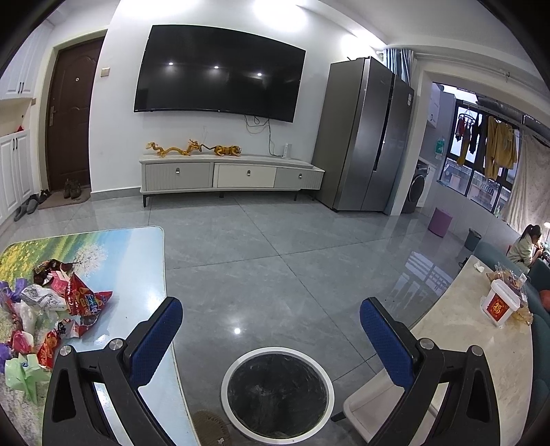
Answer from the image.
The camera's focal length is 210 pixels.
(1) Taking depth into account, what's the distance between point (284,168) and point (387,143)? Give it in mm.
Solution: 1263
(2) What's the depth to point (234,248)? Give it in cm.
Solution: 130.4
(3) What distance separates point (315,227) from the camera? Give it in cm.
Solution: 179.3
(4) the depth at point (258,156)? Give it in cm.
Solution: 206.5
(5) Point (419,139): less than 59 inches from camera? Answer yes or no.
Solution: No.
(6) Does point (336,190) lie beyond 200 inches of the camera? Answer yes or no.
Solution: No.
